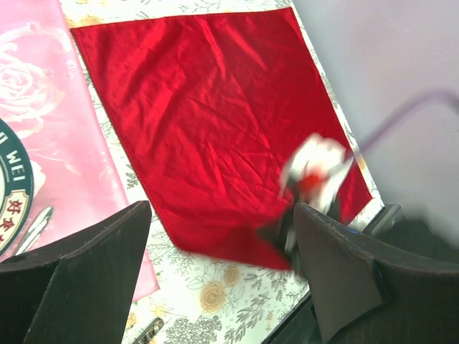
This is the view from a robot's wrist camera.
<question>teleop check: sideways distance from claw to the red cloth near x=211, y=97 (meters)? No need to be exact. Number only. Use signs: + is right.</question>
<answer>-0.02</answer>
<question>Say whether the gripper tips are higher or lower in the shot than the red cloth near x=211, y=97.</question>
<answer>lower</answer>
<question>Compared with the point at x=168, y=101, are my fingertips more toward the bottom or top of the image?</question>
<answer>bottom</answer>
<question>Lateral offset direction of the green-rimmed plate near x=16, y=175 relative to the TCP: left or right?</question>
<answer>left</answer>
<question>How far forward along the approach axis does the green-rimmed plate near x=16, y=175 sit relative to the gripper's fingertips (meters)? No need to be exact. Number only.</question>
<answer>0.10</answer>
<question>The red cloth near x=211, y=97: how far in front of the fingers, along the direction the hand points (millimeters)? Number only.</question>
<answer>315</answer>
